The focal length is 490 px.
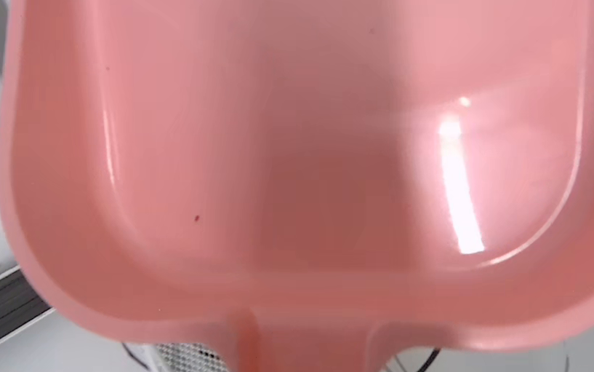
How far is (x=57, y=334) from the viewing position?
1.318 ft

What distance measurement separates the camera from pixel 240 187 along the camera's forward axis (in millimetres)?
126

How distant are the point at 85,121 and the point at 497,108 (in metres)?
0.102

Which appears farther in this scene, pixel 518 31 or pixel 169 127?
pixel 169 127

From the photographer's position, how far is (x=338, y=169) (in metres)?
0.120

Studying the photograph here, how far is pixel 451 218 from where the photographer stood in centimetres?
11.5

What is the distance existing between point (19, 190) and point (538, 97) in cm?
11.7

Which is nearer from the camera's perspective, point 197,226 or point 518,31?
point 518,31

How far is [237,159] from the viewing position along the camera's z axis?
0.410 ft

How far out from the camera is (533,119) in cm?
10.8

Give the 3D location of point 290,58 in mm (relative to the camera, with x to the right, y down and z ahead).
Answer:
(-1, -29, 119)

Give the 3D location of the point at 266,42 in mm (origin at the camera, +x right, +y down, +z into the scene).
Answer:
(-7, -33, 119)

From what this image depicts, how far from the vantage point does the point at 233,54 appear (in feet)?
0.399

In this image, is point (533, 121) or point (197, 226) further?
point (197, 226)

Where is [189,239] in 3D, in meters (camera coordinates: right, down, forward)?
(-0.028, 0.013, 0.130)

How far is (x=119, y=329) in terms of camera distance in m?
0.097

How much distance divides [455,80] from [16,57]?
10.0cm

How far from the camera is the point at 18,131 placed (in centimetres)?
11.2

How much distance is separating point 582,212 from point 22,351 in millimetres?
418
